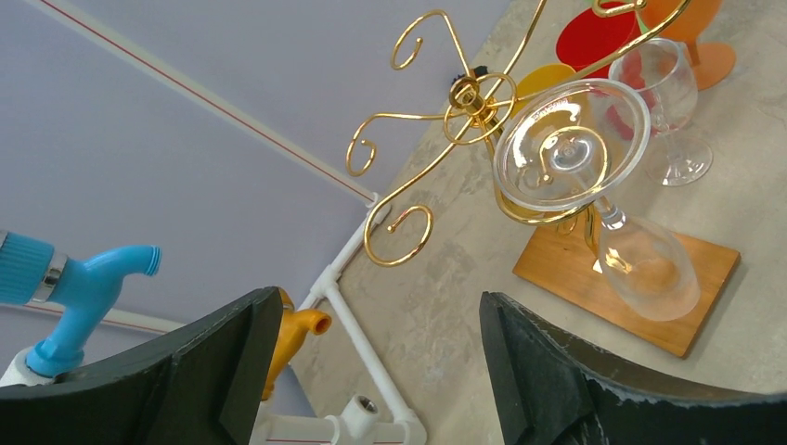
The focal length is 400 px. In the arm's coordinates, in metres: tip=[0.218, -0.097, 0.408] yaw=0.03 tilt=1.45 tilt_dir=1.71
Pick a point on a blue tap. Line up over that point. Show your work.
Blue tap: pixel (42, 275)
Where the gripper would land: (644, 406)
Offset right in the picture ≈ -0.184 m
Offset up in the picture ≈ 0.036 m
Picture right, in the arm's axes = (cos(yaw), sin(yaw)) = (cos(0.03), sin(0.03)) = (1.000, 0.030)
Picture up, in the arm's axes = (-sin(yaw), cos(yaw)) = (-0.030, 1.000)
Move = offset right · picture right + offset up · picture up = -0.184 · (1.000, 0.030) + 0.036 · (-0.030, 1.000) = (-0.185, 0.030) m
New position = tip + move = (0.218, -0.097) + (-0.185, 0.030) = (0.033, -0.067) m
Length of the move = √((-0.185)² + 0.030²) = 0.187 m
Already lined up (within 0.02 m)? 0.187 ≥ 0.02, so no
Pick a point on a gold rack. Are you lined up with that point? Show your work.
Gold rack: pixel (473, 106)
Where the gripper would land: (644, 406)
Offset right in the picture ≈ 0.017 m (measured in the arm's xy plane; from this camera angle, the point appears left of the landing spot)
Offset up in the picture ≈ 0.149 m
Picture right, in the arm's axes = (cos(yaw), sin(yaw)) = (cos(0.03), sin(0.03)) = (1.000, 0.030)
Picture up, in the arm's axes = (-sin(yaw), cos(yaw)) = (-0.030, 1.000)
Move = offset right · picture right + offset up · picture up = 0.017 · (1.000, 0.030) + 0.149 · (-0.030, 1.000) = (0.013, 0.150) m
New position = tip + move = (0.218, -0.097) + (0.013, 0.150) = (0.231, 0.053) m
Length of the move = √(0.013² + 0.150²) = 0.151 m
Lined up (within 0.02 m)? 0.151 ≥ 0.02, so no
